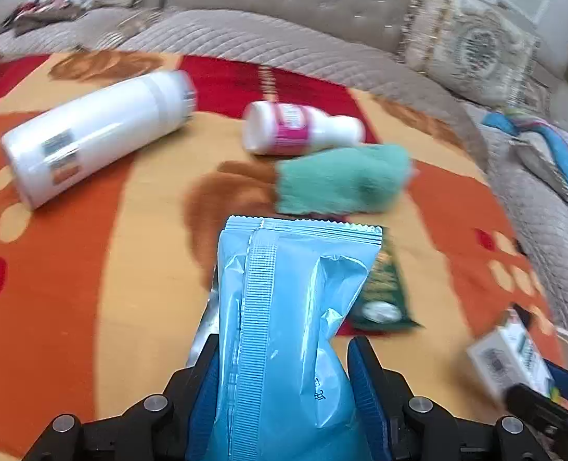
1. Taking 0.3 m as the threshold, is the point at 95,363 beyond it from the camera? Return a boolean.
False
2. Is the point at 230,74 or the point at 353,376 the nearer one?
The point at 353,376.
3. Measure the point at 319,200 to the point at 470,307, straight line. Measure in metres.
0.155 m.
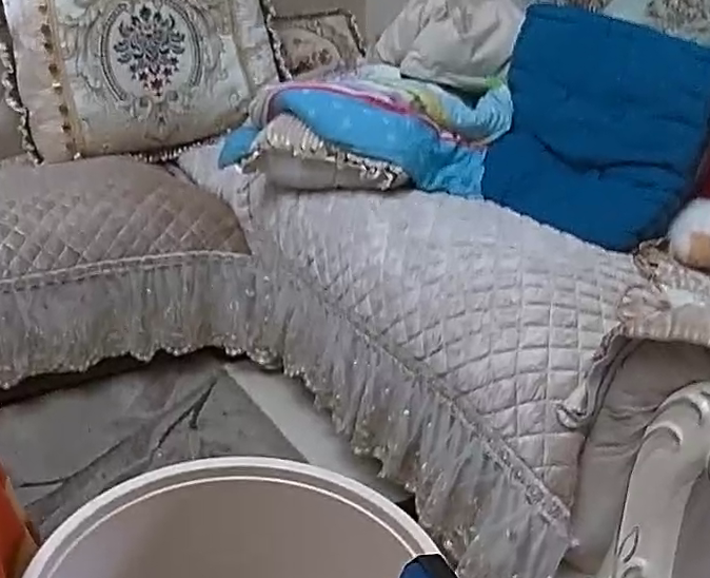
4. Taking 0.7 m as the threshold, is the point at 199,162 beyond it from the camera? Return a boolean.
True
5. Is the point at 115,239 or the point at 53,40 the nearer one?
The point at 115,239.
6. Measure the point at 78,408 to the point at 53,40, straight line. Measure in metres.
0.872 m.
